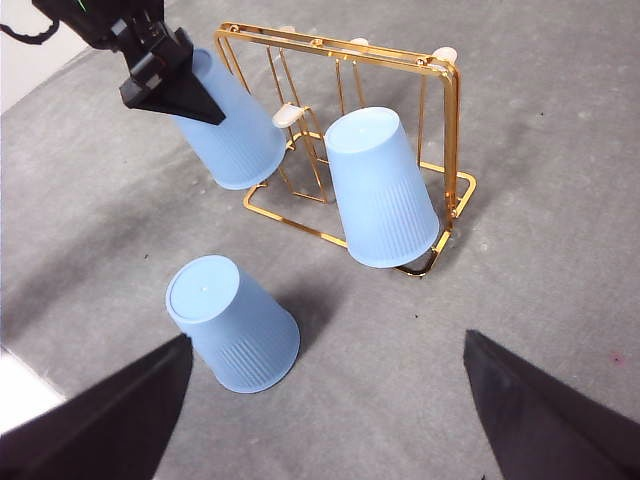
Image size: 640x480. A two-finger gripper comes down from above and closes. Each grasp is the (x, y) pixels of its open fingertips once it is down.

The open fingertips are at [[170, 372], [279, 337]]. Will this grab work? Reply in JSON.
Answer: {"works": false, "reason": "slips"}

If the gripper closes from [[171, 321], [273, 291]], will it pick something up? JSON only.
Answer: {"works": true}

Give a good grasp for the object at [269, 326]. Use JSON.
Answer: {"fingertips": [[184, 354], [269, 277]]}

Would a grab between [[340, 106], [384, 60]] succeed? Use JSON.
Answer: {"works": true}

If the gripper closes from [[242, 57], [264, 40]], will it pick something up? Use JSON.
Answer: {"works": false, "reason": "finger_hits_object"}

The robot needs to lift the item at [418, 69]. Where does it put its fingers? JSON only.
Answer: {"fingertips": [[308, 86], [330, 61]]}

